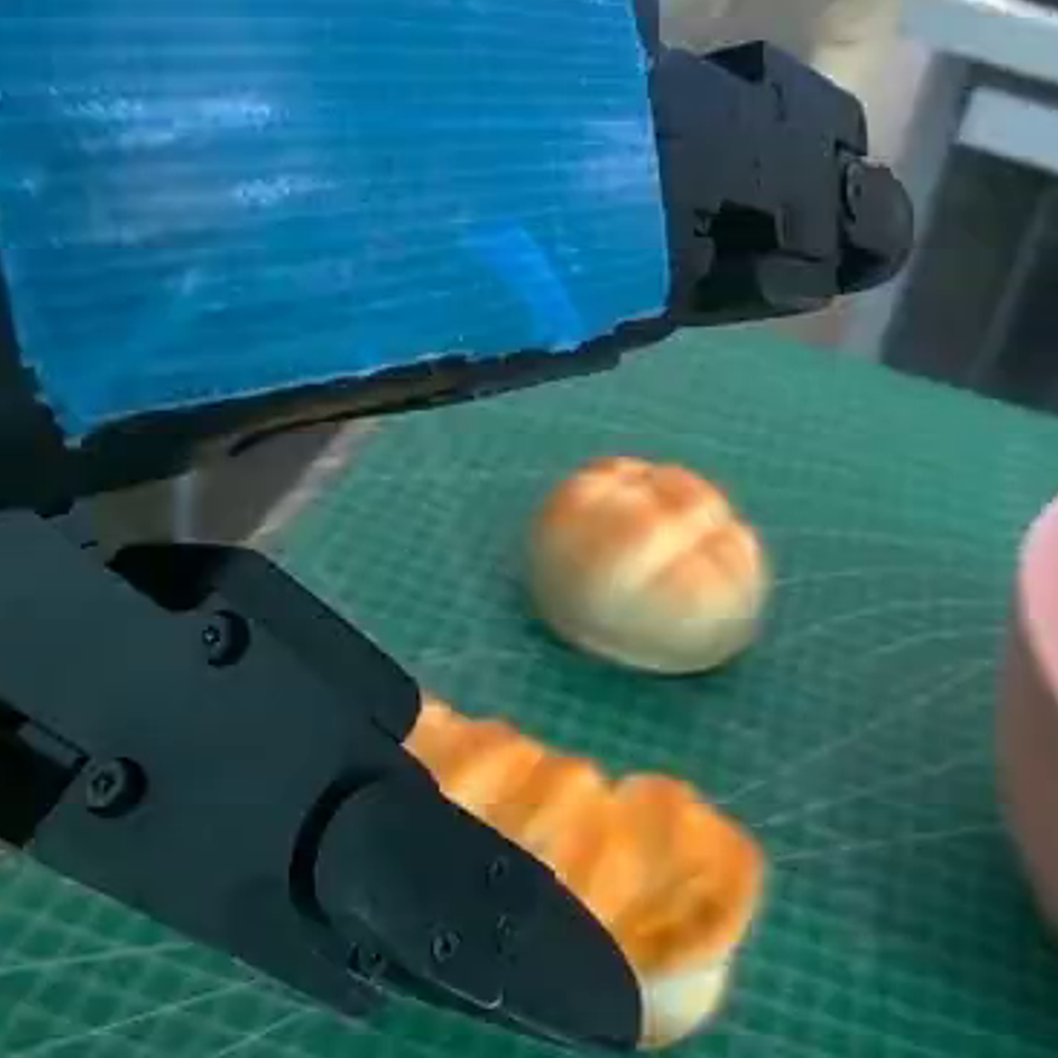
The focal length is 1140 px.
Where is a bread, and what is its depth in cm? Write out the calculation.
Position in the image: (646, 568)
Edges: (531, 545), (767, 587)
Span in pixels = sqrt((767 - 531)^2 + (587 - 545)^2) = 240 px
Physical span: about 7.5 cm
Distance from the camera = focal length * physical span / span in pixels = 1140 * 7.5 / 240 = 35.6 cm
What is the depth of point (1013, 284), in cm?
147.6
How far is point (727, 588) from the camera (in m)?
0.34
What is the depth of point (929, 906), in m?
0.31
